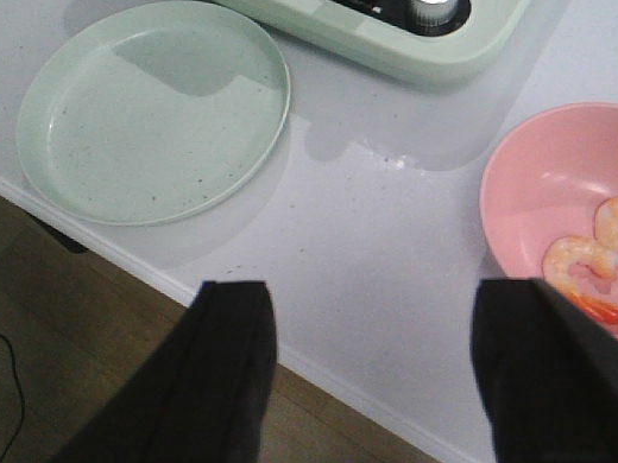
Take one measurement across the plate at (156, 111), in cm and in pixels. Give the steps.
Real size ≈ 18.4 cm
Opposite edges: (20, 158), (287, 70)
Size in the image = √((287 − 20)² + (158 − 70)²) = 281 px
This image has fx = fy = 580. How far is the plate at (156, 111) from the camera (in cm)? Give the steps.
Distance = focal length × real size / size in the image = 580 × 18.4 / 281 = 38.0 cm
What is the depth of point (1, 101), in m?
0.44
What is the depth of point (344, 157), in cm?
39.5
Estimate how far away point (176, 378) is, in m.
0.08
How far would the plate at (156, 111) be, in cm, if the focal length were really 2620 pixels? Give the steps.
Distance = focal length × real size / size in the image = 2620 × 18.4 / 281 = 171.6 cm
